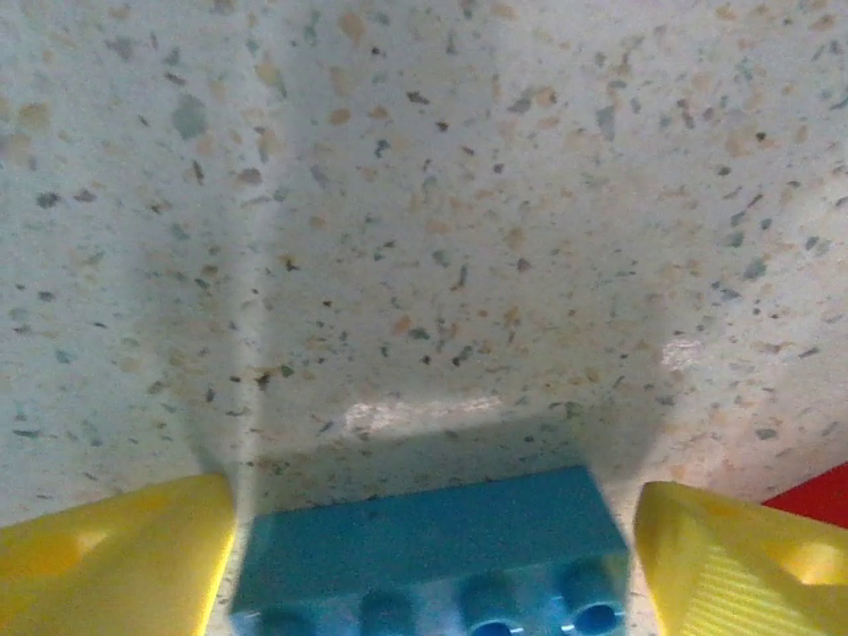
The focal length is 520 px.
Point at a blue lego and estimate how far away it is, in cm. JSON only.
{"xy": [522, 555], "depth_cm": 8.1}
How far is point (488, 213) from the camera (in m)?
0.074
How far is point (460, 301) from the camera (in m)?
0.079
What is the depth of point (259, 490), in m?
0.092
